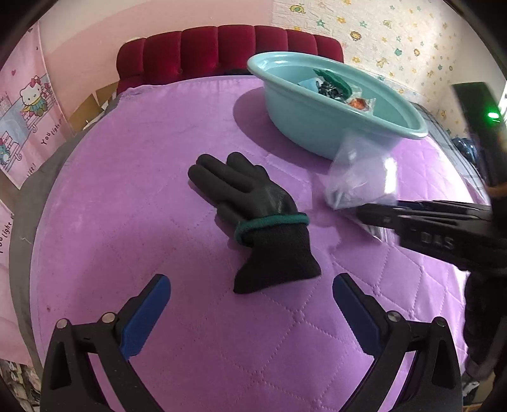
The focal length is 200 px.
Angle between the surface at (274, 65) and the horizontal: 61 degrees
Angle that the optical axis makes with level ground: 56 degrees
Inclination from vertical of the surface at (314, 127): 20 degrees
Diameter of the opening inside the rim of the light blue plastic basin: 26.1 cm
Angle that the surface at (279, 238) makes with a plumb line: 81 degrees
